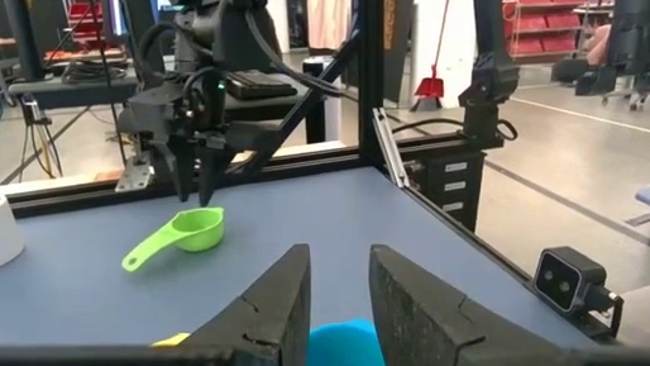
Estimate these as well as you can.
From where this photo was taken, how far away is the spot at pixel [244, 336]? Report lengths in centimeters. Estimated at 5.9 centimeters.
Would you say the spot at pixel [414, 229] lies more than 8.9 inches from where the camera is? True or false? True.
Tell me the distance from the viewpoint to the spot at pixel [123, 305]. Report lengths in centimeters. The camera is 40.8 centimeters from the spot at pixel [123, 305].
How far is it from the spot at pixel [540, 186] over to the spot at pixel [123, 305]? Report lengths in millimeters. roughly 2854 millimeters
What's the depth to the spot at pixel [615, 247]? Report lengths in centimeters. That's 206.5 centimeters.
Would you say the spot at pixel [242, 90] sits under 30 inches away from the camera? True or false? False.
